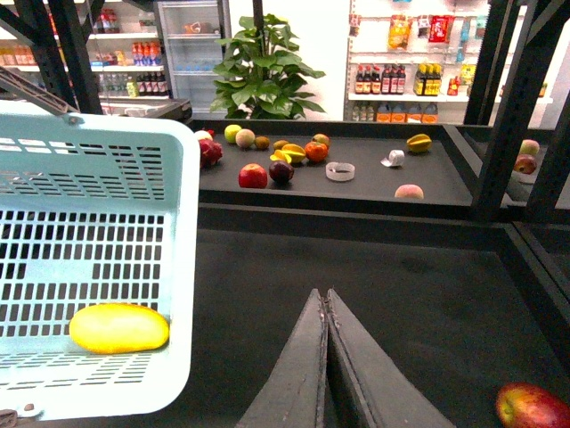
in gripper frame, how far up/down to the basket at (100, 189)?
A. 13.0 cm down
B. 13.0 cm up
A. 13.0 cm down
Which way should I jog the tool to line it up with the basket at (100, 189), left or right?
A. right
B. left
B. left
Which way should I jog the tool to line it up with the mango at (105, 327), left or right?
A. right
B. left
B. left
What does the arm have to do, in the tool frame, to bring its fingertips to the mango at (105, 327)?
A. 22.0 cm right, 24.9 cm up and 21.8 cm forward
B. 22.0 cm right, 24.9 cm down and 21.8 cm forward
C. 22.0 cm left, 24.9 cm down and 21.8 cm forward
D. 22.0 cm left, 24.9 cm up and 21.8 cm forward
C. 22.0 cm left, 24.9 cm down and 21.8 cm forward
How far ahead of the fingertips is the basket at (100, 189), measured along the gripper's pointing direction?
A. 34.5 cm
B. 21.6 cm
A. 34.5 cm
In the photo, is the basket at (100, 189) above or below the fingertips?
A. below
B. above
B. above
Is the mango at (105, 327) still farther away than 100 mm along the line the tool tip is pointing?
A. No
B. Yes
B. Yes
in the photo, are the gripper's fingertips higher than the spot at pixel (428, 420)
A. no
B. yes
B. yes
